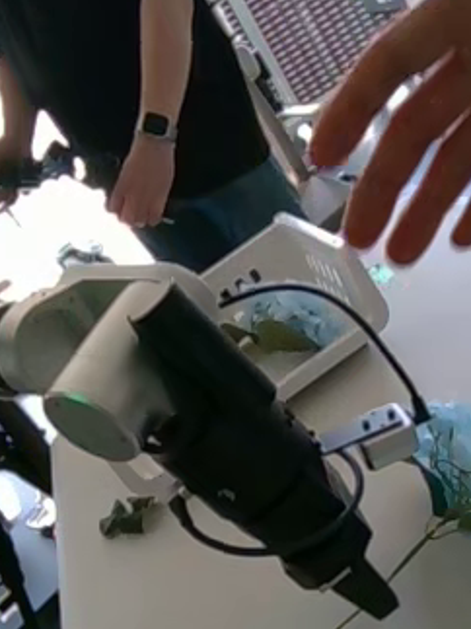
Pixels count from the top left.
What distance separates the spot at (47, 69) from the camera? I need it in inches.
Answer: 55.1 inches
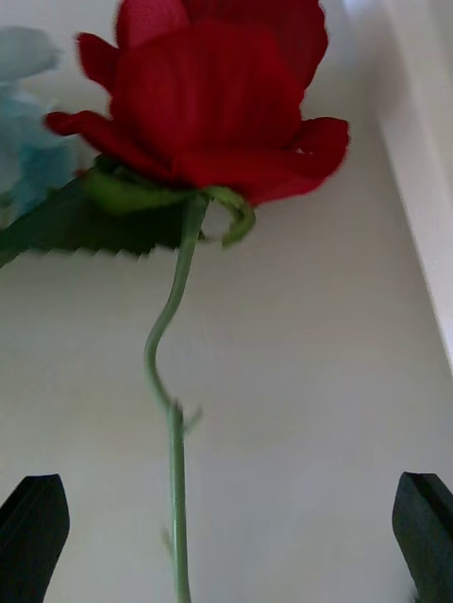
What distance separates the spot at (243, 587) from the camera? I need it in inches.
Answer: 6.6 inches
